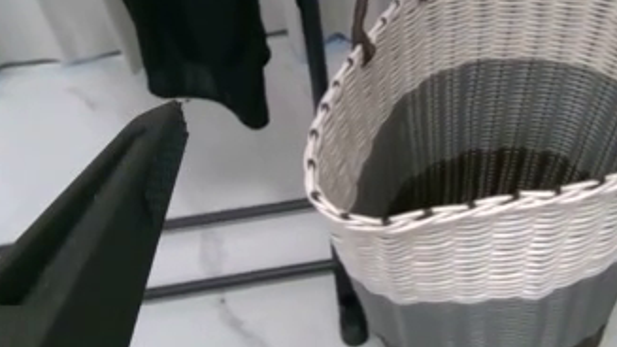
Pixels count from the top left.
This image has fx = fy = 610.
1. What distance is the spot at pixel (566, 313) from the camera at? Reply in plain English.
Approximately 59.0 cm.
2. nearer the camera? the spot at pixel (582, 51) or the spot at pixel (561, 268)
Reply in plain English.
The closer one is the spot at pixel (561, 268).
3. closer to camera: the spot at pixel (287, 57) or the spot at pixel (599, 298)? Reply in plain English.
The spot at pixel (599, 298), it seems.
4. Please give distance of the spot at pixel (599, 298) from the spot at pixel (566, 313). Reply in plain English.
That's roughly 4.3 cm.
5. Does the spot at pixel (570, 214) or the spot at pixel (578, 276) sit farther from the camera? Reply in plain English.
That would be the spot at pixel (578, 276).
6. distance from the spot at pixel (578, 276) to the spot at pixel (570, 214)? Reply in plain English.
10.2 cm
